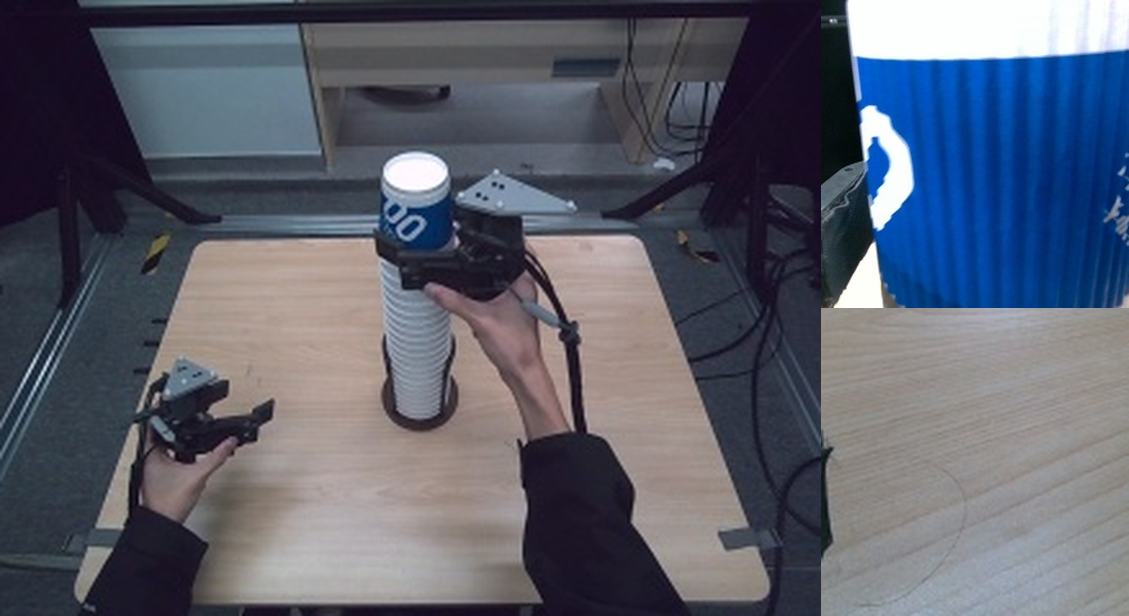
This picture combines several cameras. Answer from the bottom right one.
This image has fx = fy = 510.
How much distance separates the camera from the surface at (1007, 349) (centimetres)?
~23.9 cm
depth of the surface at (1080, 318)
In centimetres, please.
~25.6 cm
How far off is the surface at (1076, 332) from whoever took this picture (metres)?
~0.250 m
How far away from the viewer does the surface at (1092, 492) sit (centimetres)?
~20.2 cm
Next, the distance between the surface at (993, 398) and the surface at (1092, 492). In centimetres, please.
~5.8 cm
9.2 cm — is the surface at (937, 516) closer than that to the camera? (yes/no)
no
